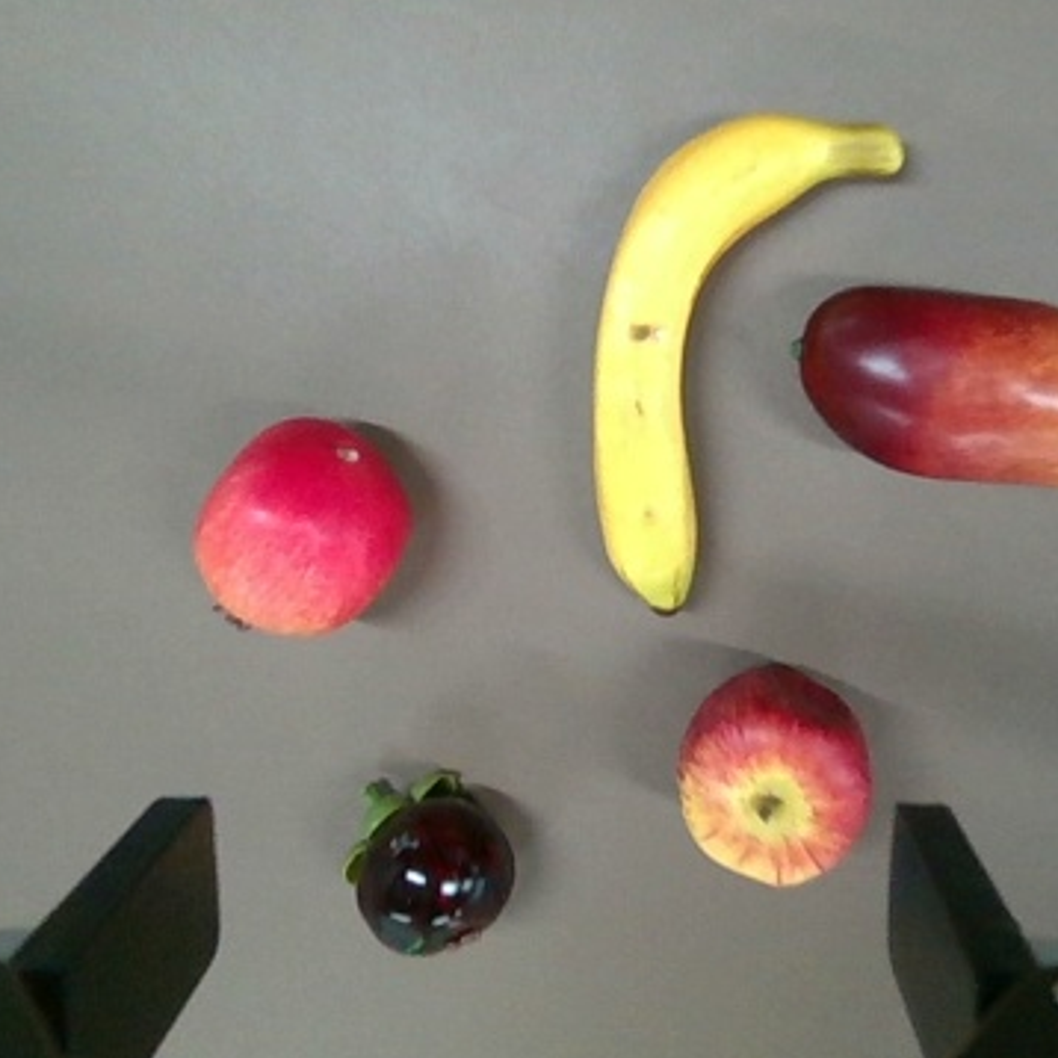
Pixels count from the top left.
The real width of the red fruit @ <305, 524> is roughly 81 millimeters.
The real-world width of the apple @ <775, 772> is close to 68 millimeters.
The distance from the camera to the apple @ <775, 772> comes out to 389 millimeters.
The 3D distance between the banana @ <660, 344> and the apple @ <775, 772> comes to 153 millimeters.
